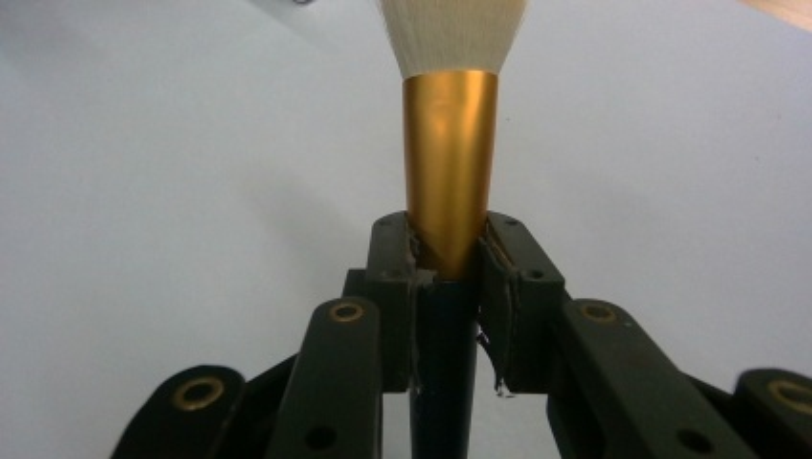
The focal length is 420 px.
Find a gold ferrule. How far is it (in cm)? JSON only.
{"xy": [449, 98], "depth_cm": 7.8}
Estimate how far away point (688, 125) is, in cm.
24.3
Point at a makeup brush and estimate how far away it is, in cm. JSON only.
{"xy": [452, 35], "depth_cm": 7.5}
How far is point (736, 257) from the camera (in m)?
0.204
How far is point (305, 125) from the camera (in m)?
0.246
